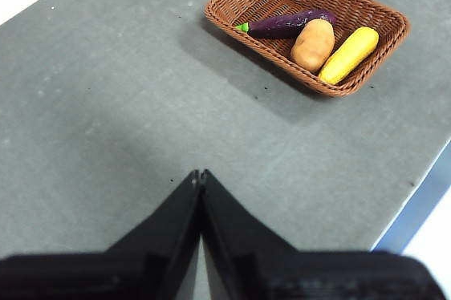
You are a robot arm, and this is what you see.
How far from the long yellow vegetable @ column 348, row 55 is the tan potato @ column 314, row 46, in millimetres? ~52 millimeters
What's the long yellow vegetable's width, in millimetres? ~38 millimeters
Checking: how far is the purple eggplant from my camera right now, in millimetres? ~602 millimeters
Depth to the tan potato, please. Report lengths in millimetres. ~547 millimeters
